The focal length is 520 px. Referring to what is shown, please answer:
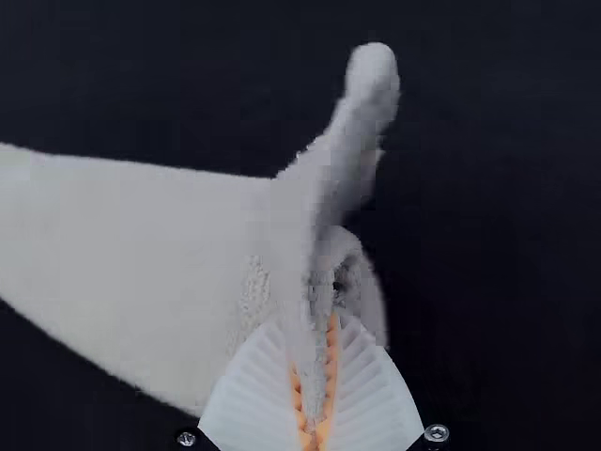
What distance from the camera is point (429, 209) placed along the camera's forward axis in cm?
20.9

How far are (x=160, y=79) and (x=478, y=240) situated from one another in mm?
218

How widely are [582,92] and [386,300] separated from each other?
0.134 m

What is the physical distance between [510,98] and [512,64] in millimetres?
21

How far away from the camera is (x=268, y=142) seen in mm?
252

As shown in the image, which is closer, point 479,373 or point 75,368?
point 479,373

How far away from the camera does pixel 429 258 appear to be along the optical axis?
202mm

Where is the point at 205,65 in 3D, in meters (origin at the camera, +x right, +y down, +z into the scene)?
(-0.062, -0.103, 0.292)

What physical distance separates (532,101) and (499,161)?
0.036 metres

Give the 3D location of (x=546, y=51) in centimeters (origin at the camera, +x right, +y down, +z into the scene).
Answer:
(11.8, -9.2, 21.4)

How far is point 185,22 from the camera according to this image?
0.316 m

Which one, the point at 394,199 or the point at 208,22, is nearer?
the point at 394,199

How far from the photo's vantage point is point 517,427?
0.164 m

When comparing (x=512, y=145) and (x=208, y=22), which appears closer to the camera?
(x=512, y=145)

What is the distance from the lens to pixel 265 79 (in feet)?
0.882

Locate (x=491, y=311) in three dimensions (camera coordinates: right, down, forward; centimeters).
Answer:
(7.0, 2.8, 18.5)

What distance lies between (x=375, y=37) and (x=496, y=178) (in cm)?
10.4

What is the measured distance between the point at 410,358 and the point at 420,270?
0.036 meters

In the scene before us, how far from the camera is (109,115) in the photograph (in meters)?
0.310

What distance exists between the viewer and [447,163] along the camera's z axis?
213 mm

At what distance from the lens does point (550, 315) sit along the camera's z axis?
175 mm
